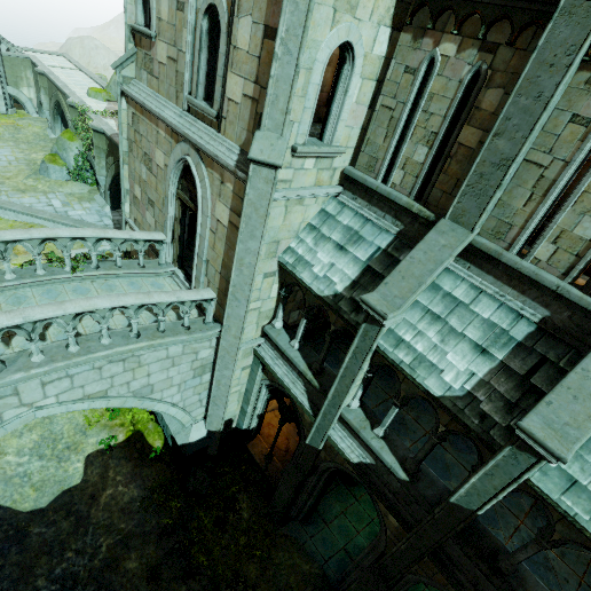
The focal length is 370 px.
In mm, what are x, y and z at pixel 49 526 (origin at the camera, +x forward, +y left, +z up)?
(10585, 7582, -7124)

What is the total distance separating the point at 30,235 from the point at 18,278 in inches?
49.1

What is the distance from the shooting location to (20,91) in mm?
32898

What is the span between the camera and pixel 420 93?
25.1 ft

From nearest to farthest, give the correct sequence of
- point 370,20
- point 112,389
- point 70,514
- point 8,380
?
point 8,380, point 370,20, point 112,389, point 70,514

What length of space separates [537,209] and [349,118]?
4.21m

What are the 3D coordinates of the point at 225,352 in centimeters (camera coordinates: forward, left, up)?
(1017, 201, -161)

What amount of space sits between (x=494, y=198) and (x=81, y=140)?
27.0 m

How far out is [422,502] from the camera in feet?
25.3

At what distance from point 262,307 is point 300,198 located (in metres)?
3.27

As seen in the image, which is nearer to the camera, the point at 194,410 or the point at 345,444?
the point at 345,444

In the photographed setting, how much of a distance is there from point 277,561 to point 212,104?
13.2m

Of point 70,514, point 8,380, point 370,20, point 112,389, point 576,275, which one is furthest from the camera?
point 70,514

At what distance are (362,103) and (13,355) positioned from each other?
9128 mm

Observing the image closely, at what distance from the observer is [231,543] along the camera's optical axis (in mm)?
11452

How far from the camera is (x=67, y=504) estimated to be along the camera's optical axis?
11.2m

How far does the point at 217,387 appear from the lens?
11.0m

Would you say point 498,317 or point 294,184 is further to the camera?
point 294,184

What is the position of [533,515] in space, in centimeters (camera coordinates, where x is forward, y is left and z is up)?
(914, -577, -540)

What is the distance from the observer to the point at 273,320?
10.9 m

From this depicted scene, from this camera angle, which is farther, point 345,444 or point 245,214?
point 345,444

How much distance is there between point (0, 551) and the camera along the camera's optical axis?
961 centimetres

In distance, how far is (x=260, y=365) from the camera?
37.7 feet
